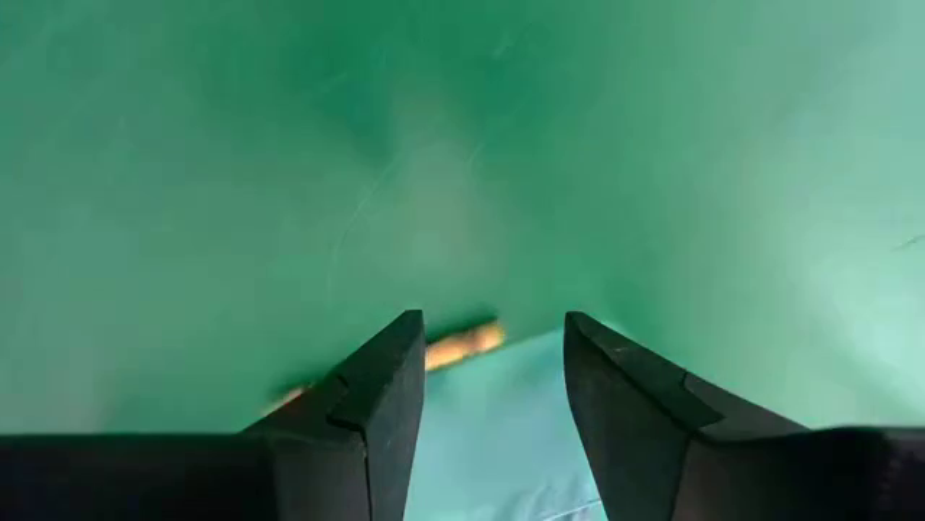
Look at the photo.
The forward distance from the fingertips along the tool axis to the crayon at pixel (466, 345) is 2.2 inches.
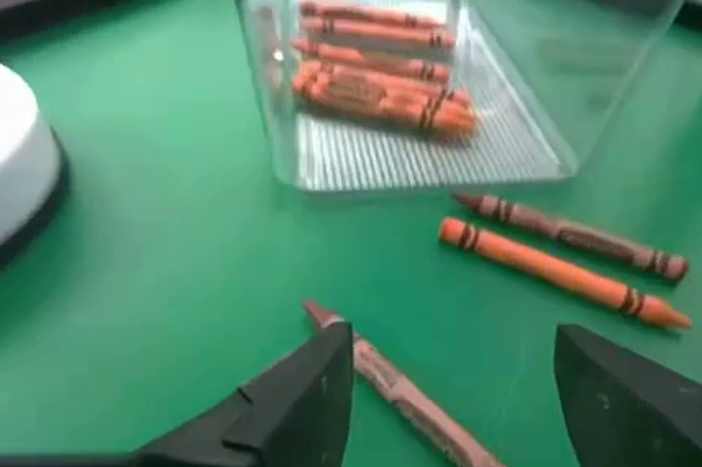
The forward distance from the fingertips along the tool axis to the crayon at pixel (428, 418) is 0.9 inches.
